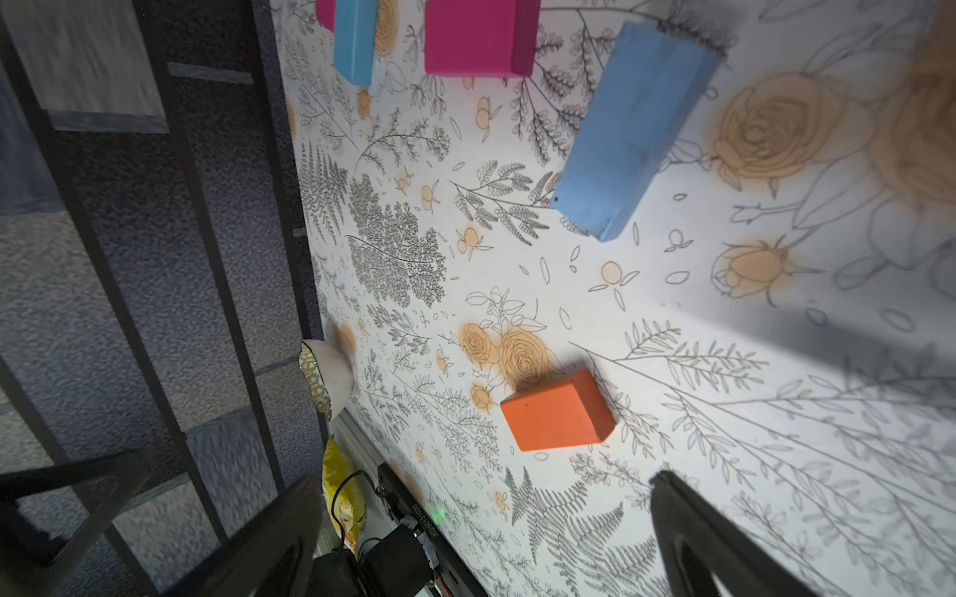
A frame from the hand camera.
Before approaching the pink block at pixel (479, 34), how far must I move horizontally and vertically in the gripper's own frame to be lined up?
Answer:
left by 3 millimeters; up by 120 millimeters
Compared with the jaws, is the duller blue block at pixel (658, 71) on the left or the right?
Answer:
right
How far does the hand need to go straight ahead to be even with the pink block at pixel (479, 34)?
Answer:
about 115 millimeters
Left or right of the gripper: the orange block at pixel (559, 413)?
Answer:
right
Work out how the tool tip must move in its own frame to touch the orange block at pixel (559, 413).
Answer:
right by 37 millimeters; down by 35 millimeters; forward by 65 millimeters
